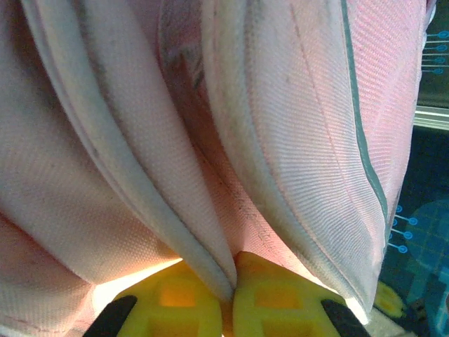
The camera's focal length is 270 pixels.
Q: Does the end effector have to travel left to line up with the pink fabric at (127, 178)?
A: yes
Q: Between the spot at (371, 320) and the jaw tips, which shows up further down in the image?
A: the spot at (371, 320)
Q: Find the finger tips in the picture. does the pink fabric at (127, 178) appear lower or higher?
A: higher
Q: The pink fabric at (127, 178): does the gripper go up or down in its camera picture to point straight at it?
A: up
